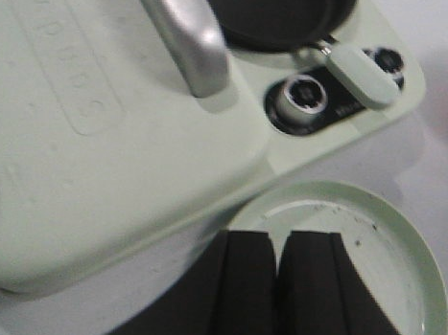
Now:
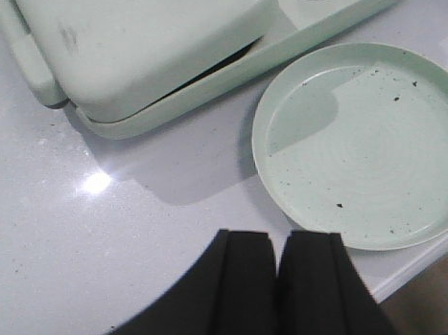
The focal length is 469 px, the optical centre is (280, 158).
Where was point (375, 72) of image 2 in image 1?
[337, 209]
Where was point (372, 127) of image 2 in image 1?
hidden
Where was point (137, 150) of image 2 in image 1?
[47, 296]
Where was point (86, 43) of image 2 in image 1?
[14, 195]
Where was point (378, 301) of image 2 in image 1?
out of view
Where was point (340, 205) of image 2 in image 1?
out of view
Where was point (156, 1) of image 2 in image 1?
[122, 144]
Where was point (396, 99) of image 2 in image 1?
[357, 242]
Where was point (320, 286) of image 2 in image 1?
on the gripper
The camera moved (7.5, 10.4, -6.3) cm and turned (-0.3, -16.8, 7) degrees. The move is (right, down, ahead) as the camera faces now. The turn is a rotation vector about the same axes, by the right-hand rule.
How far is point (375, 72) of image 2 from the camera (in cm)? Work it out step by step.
Match in image 1: (337, 209)
Lens distortion: small
Corrected for the turn = (337, 209) rotated by (0.3, 16.8, -7) degrees = (492, 194)
Parallax in y = 194 - 72 = 122 px
Pixels from centre = 194 - 158 = 36 px
Depth = (focal length * move down - pixels from centre * move ahead) / parallax = (469 * 10.4 - 36 * (-6.3)) / 122 = (4877.6 - (-226.8)) / 122 = 5104.4 / 122 = 41.8 cm
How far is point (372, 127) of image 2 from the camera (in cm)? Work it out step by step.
Match in image 1: hidden, so can't triangulate
Depth ≈ 39.2 cm
